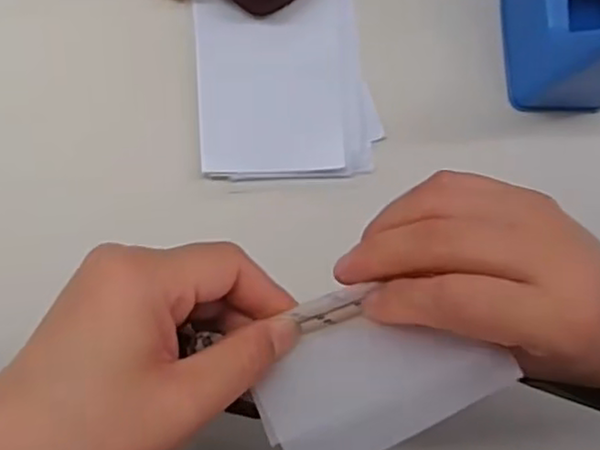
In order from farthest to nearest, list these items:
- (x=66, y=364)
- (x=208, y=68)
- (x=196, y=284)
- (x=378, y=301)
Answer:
(x=208, y=68)
(x=378, y=301)
(x=196, y=284)
(x=66, y=364)

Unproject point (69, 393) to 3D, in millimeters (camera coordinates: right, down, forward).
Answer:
(-70, 51, 201)

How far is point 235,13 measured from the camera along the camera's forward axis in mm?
409

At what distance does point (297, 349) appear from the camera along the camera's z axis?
0.823 feet

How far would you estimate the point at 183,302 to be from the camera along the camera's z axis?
22.5 cm

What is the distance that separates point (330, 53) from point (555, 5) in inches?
5.35

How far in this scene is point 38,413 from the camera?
20.2 centimetres

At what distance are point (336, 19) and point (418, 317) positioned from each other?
25.0 cm

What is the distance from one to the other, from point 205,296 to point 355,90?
0.230m

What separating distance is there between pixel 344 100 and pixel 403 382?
0.225 meters

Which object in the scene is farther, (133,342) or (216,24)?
(216,24)

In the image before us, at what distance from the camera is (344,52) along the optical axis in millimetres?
420

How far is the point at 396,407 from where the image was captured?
0.234 meters

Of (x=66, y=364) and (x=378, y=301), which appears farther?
(x=378, y=301)

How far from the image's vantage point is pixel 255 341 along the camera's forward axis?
0.236 meters

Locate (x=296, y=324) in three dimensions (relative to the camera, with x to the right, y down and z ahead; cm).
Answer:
(-0.1, 3.8, 25.5)

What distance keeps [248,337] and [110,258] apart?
55 mm

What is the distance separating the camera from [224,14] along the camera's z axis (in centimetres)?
40.7

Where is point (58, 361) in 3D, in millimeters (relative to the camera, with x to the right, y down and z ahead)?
(-75, 42, 203)

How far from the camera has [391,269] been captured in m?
0.243

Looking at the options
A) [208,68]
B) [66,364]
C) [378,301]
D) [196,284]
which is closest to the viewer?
[66,364]

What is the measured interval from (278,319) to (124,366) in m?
0.066
